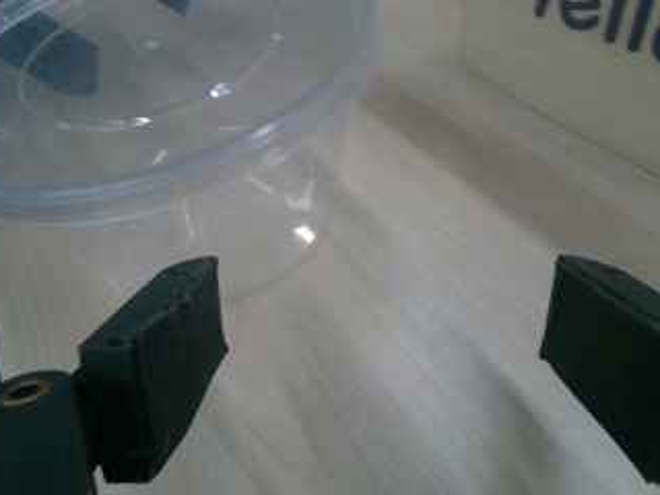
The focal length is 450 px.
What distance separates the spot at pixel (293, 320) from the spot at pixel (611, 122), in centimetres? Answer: approximately 13.1 cm
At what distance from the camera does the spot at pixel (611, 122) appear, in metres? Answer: approximately 0.155 m
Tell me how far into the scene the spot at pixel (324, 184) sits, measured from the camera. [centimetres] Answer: approximately 16.9 cm
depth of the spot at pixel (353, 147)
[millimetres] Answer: approximately 180 mm
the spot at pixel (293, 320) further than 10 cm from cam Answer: yep
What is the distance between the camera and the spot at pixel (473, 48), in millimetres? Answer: approximately 194 mm
